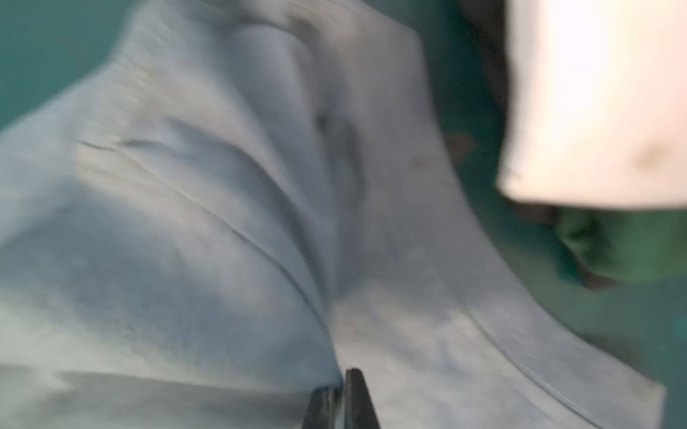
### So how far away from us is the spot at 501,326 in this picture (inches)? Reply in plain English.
Estimated at 5.5 inches.

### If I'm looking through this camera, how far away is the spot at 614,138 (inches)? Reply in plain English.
It's roughly 3.1 inches from the lens.

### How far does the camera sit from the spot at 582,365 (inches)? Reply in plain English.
The camera is 5.5 inches from the spot at 582,365.

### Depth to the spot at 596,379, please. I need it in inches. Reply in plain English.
Maybe 5.5 inches.

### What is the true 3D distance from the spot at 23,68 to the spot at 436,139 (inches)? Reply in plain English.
Straight line: 7.6 inches.

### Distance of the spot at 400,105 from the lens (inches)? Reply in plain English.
Depth: 5.6 inches.

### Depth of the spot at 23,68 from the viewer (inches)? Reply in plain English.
Maybe 5.7 inches.

